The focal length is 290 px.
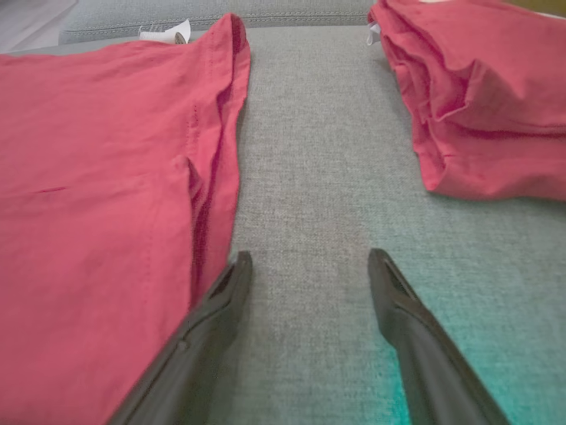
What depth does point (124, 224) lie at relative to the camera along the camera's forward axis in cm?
12.1

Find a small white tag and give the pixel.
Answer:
(167,34)

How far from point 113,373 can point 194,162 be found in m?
0.088

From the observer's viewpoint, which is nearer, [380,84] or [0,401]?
[0,401]

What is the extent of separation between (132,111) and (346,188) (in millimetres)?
129

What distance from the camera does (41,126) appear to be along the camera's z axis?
0.174m

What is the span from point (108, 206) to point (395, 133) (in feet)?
0.452

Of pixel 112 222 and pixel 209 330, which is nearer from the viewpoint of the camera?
pixel 209 330

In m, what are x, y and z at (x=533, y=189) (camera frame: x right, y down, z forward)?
(0.099, -0.010, 0.107)

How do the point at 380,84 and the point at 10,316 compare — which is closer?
the point at 10,316

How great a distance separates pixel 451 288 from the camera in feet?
0.310

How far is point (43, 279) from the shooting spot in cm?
11.0

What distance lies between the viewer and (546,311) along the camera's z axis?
3.41 inches

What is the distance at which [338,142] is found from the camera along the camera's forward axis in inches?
5.71

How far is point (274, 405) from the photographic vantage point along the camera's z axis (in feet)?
0.256

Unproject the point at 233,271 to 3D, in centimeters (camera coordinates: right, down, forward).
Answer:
(-1.7, 2.0, 9.8)

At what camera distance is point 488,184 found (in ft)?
0.360

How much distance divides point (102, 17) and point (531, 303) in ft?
1.903
